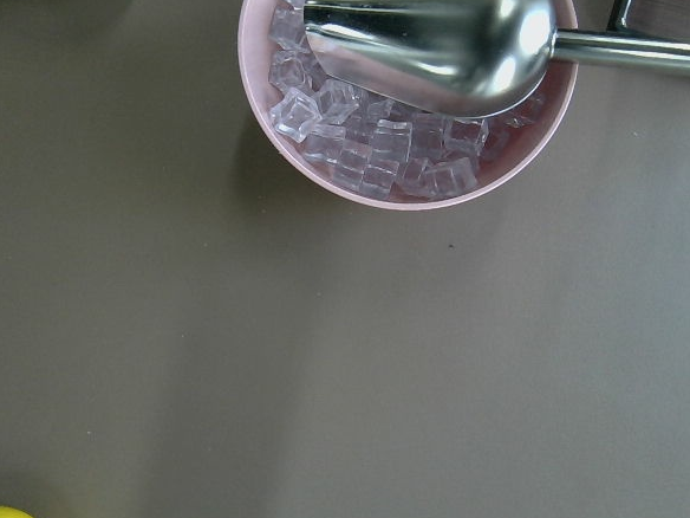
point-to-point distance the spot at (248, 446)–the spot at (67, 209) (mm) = 217
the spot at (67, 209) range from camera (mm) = 405
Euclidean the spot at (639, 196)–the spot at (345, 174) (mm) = 223
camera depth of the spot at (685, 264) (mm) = 396
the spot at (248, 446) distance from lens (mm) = 389
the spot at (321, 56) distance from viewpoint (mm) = 339
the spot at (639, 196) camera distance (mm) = 401
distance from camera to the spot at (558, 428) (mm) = 387
